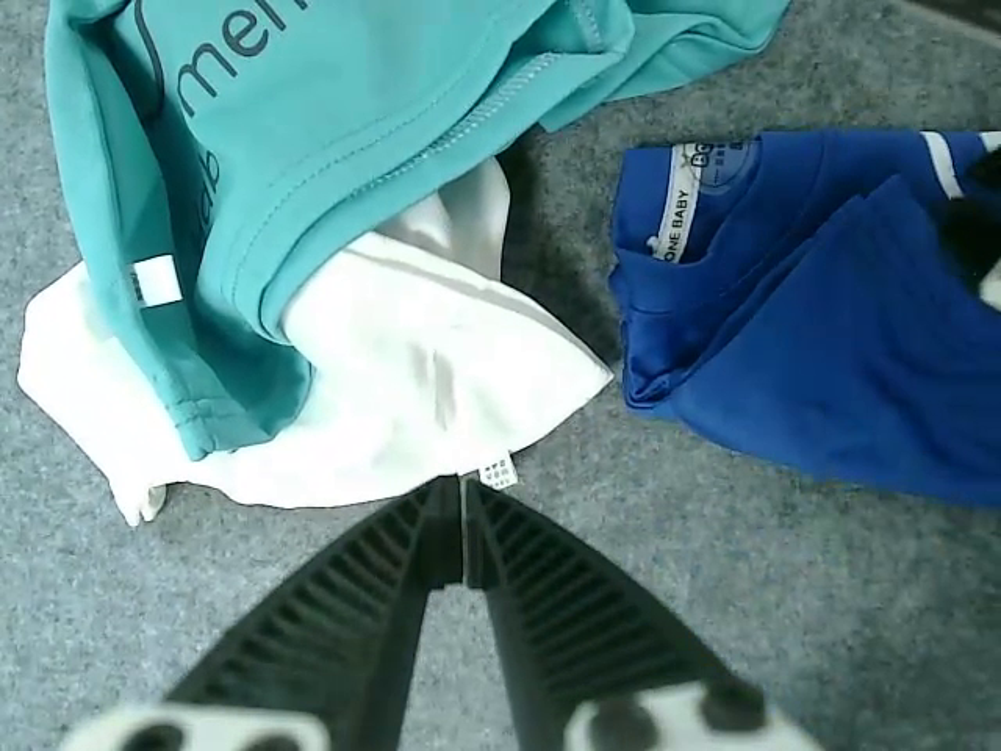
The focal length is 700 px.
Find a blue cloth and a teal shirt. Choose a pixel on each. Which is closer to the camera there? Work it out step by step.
Blue cloth: at (810, 332), depth ≈ 23.0 cm
Teal shirt: at (238, 136), depth ≈ 20.1 cm
Compare the depths: 20.1 < 23.0
Closer to the camera: teal shirt
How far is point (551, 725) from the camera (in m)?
0.08
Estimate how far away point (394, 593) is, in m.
0.10
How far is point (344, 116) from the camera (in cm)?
19.6
